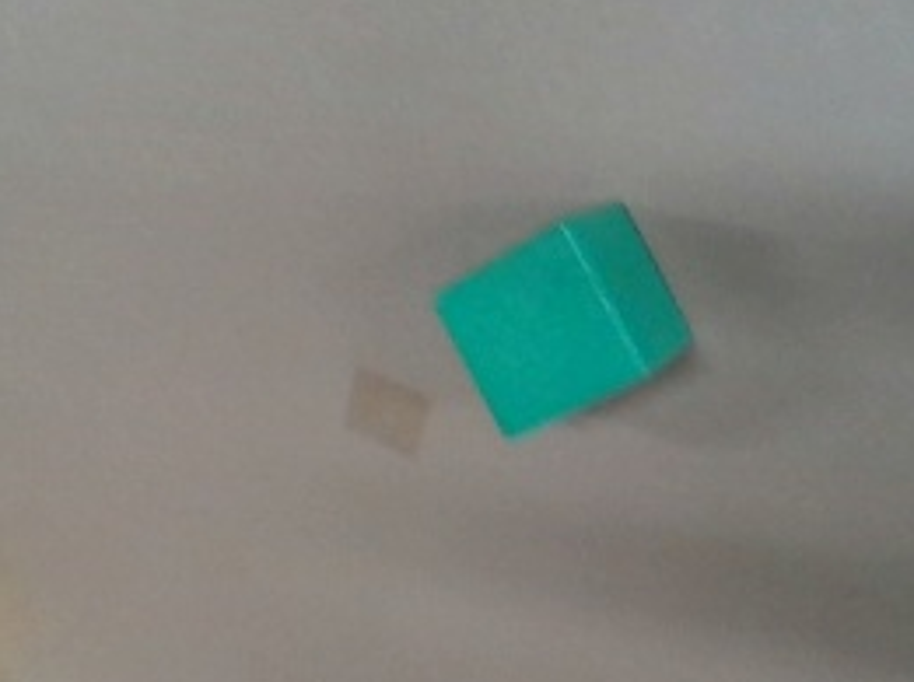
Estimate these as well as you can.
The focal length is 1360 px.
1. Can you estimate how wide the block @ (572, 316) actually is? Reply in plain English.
Around 6.5 centimetres across.
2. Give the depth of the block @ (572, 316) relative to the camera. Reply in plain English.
37.6 centimetres, roughly.
